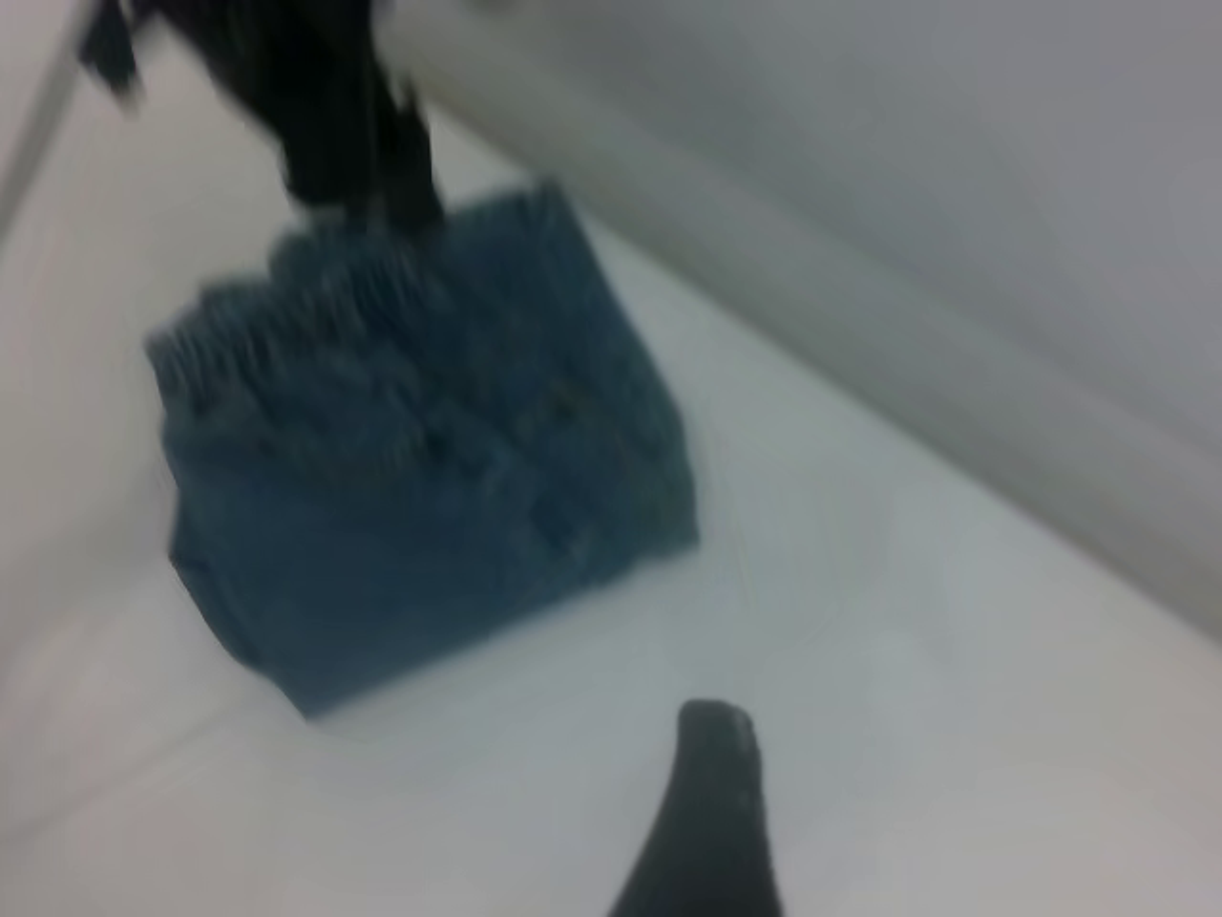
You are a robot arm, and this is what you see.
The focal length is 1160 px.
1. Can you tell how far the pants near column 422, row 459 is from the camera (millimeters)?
649 mm
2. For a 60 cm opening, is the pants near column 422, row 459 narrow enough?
Yes
